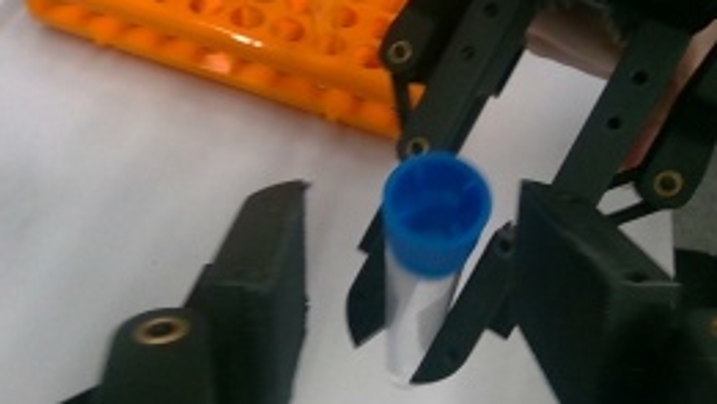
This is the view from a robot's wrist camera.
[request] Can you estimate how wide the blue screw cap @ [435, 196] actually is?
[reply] 1.6 cm
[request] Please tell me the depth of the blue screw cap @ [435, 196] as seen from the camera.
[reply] 9.7 cm
